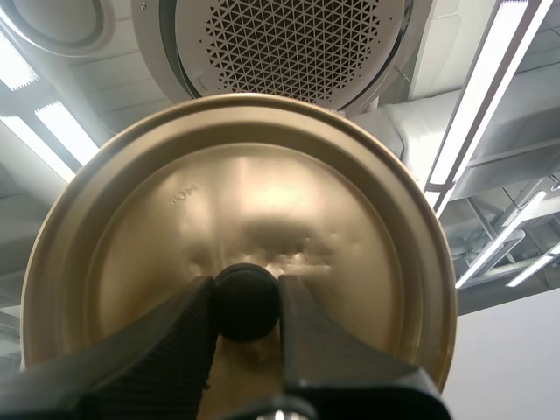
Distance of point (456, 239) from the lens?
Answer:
The distance from the camera to point (456, 239) comes out to 2901 mm.
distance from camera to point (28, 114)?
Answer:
Measured from the camera, point (28, 114) is 985 mm away.
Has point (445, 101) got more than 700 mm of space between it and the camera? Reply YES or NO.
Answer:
YES
